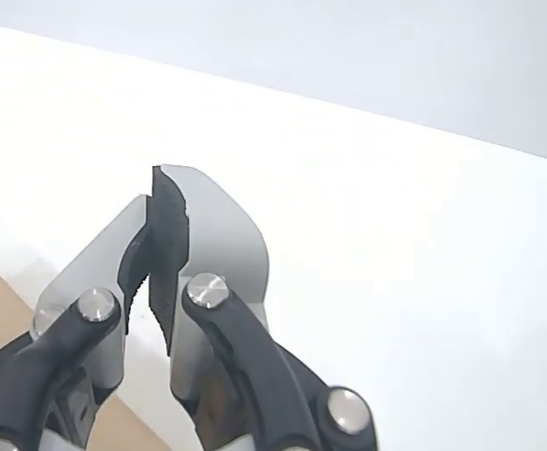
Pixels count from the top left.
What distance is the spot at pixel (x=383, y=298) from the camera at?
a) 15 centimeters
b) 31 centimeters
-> b
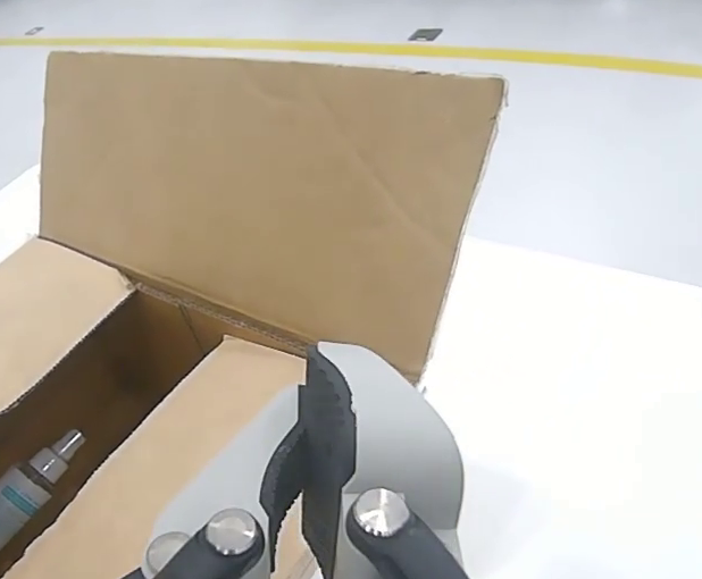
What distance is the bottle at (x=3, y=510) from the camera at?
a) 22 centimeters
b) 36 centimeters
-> b
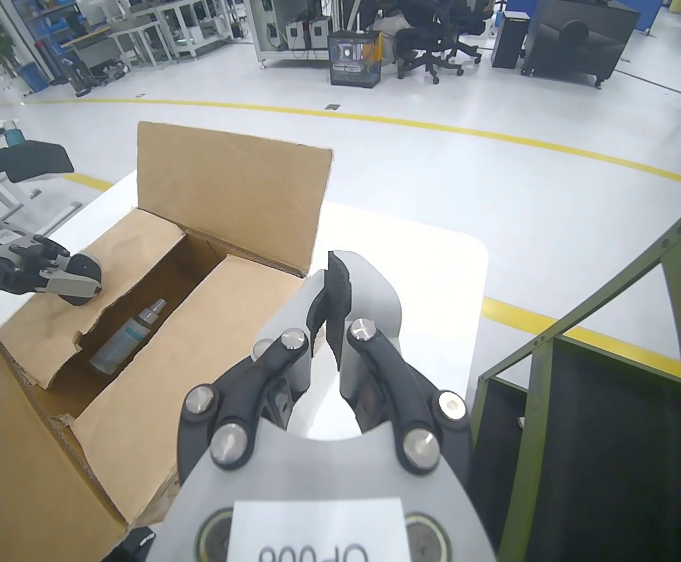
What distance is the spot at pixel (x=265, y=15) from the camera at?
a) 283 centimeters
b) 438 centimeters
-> a
